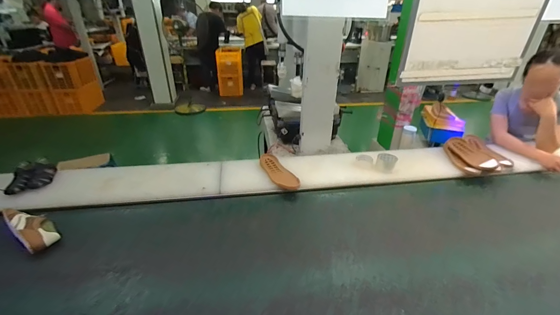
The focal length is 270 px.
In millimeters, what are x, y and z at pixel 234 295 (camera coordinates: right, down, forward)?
(-132, 408, 807)

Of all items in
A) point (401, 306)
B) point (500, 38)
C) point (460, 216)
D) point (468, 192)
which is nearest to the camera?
point (500, 38)

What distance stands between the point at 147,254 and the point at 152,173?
1.469 ft

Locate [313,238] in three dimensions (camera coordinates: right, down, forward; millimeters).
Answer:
(124, 299, 998)

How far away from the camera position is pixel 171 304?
0.79m

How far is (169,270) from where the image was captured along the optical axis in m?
0.88

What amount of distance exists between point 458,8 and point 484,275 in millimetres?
786

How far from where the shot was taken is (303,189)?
1.22 m

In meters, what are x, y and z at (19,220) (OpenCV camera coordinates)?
(-0.938, 0.226, 1.003)

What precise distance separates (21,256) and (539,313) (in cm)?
161.2

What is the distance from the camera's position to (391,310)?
0.76 meters

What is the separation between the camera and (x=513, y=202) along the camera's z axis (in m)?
1.16

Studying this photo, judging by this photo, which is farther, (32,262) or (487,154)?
(487,154)

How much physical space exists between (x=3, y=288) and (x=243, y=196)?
31.81 inches

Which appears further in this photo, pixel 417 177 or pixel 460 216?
pixel 417 177

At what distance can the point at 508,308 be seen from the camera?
0.78 meters

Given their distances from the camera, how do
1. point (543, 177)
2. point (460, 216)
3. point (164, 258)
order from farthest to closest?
point (543, 177) > point (460, 216) > point (164, 258)

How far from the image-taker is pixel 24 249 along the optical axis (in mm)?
934

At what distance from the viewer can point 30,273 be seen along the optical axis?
90.9 cm

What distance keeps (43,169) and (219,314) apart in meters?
1.20

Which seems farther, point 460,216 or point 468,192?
point 468,192

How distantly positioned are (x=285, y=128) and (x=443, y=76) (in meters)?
0.99

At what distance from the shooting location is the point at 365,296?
797 mm
